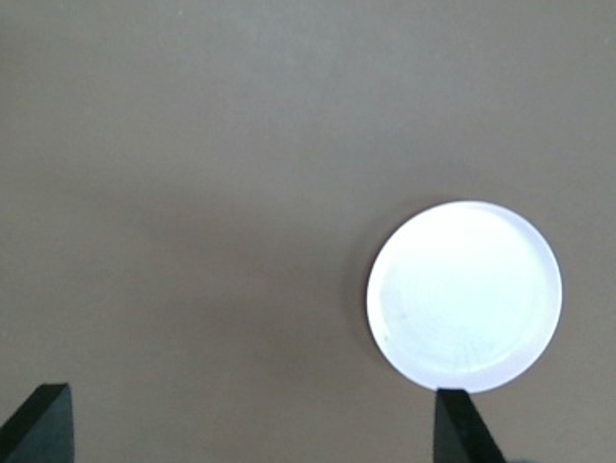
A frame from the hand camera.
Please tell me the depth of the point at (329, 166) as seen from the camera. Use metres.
0.583 meters
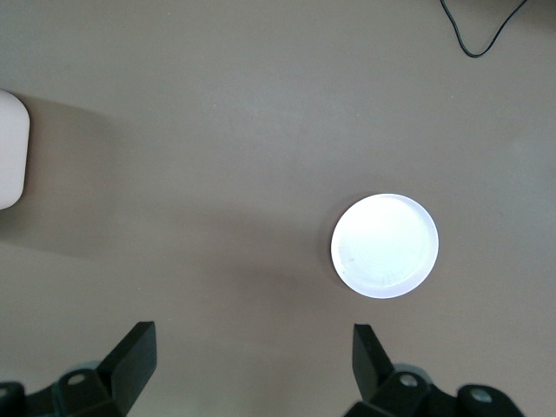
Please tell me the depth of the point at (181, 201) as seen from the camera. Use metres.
0.586 meters
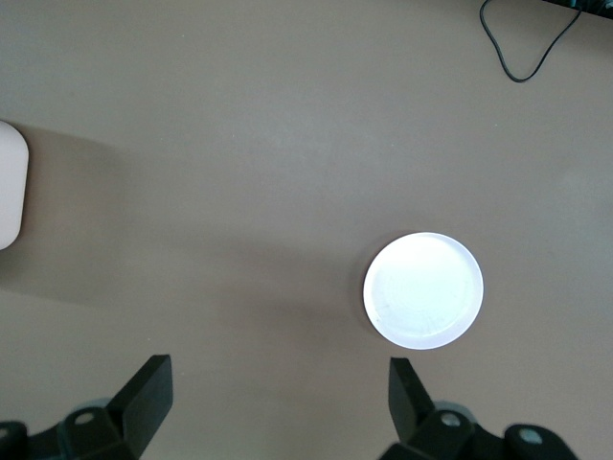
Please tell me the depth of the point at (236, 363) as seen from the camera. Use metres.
0.601 meters
